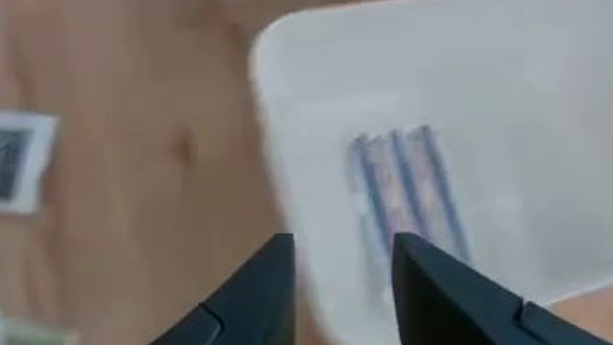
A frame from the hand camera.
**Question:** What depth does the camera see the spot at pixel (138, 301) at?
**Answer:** I'd estimate 25.4 cm.

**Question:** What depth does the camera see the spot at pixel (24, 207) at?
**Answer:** I'd estimate 25.6 cm.

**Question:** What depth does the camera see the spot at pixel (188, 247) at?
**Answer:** I'd estimate 26.5 cm.

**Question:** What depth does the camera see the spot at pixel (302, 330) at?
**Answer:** I'd estimate 26.3 cm.

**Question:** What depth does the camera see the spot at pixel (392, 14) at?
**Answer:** I'd estimate 23.3 cm.

